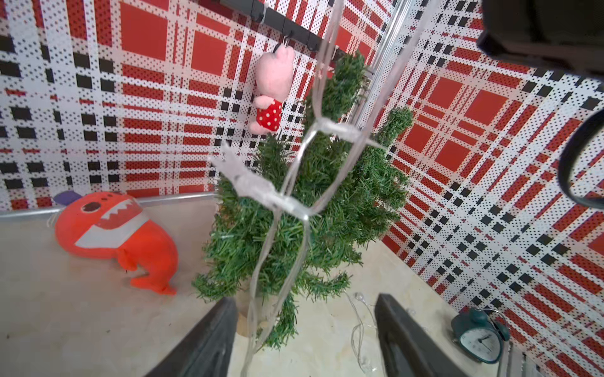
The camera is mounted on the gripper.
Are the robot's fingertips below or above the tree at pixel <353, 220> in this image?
Below.

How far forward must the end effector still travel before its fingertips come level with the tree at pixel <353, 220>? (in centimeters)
~29.3 cm.

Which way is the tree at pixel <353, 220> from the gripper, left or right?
Right.

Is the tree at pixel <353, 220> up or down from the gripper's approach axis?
Down.

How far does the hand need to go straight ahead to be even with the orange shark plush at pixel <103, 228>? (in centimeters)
~21.0 cm.

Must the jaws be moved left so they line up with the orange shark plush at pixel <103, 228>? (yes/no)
Yes.

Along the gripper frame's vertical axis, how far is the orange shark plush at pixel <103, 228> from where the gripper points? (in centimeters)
Down: 12.0 cm.

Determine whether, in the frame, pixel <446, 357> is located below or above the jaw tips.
Below.

